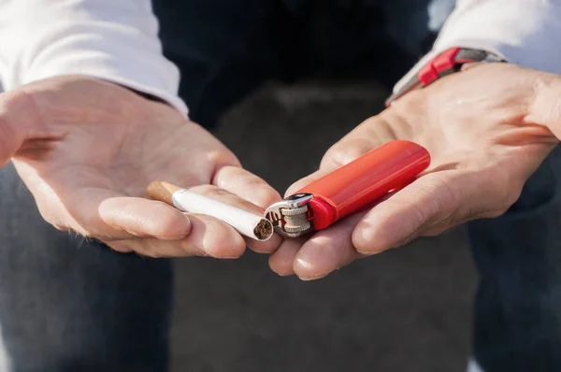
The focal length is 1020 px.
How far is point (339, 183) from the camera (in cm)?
44.5
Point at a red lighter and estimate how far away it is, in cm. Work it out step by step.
Pixel: (349, 189)
Opposite edges: (274, 226), (425, 150)
Size in pixels = √((425 − 274)² + (226 − 150)²) = 169 px
True size ≈ 7.4 cm
Depth = focal length × true size / size in pixels = 1020 × 7.4 / 169 = 44.7 cm
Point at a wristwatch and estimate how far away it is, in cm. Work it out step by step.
Pixel: (443, 68)
Opposite edges: (385, 102), (496, 54)
Size in pixels = √((496 − 385)² + (102 − 54)²) = 121 px
True size ≈ 6.4 cm
Depth = focal length × true size / size in pixels = 1020 × 6.4 / 121 = 54.0 cm
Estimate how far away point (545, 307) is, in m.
0.51
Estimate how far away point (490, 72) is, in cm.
50.8
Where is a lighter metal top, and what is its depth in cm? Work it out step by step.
Pixel: (292, 215)
Opposite edges: (272, 223), (309, 208)
Size in pixels = √((309 − 272)² + (223 − 208)²) = 40 px
True size ≈ 1.7 cm
Depth = focal length × true size / size in pixels = 1020 × 1.7 / 40 = 43.4 cm
